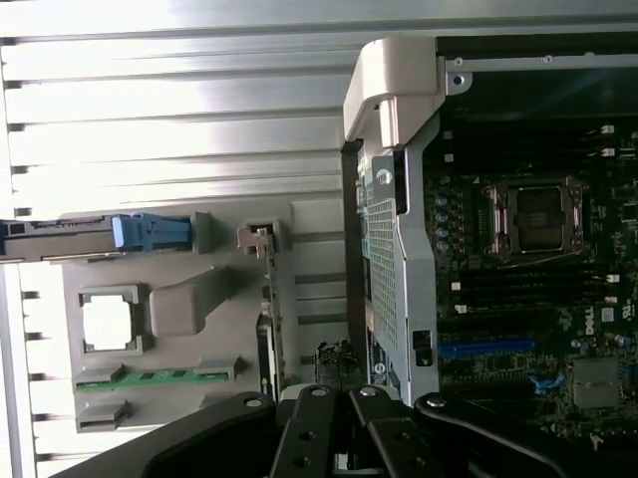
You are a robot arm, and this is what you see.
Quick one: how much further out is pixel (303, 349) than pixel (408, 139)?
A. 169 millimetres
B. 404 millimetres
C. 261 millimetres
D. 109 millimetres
A. 169 millimetres
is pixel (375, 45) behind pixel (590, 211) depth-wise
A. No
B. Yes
A. No
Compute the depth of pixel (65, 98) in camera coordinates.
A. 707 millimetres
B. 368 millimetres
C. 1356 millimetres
B. 368 millimetres
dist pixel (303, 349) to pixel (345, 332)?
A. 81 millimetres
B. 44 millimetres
B. 44 millimetres
